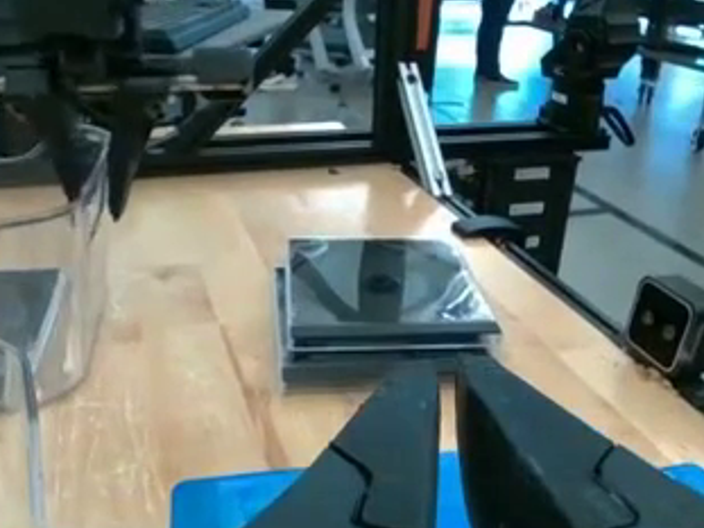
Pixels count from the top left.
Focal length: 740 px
### Report the depth value at the point at (621,291). [inches]
90.1

### what's the gap in depth from the point at (134,431) to the point at (664,168)
[inches]
120.5

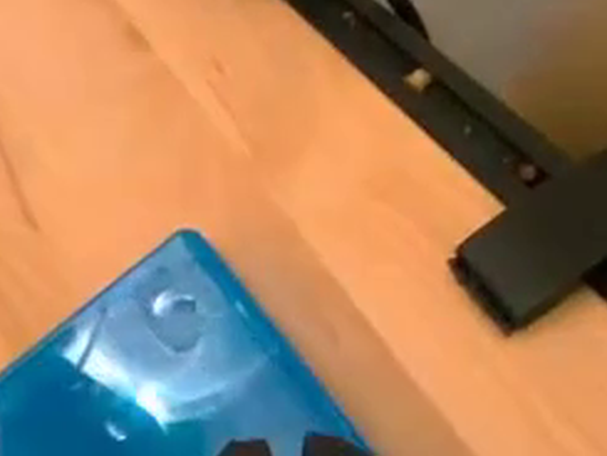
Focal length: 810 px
### Report the depth value at the point at (73,449). [inches]
7.9

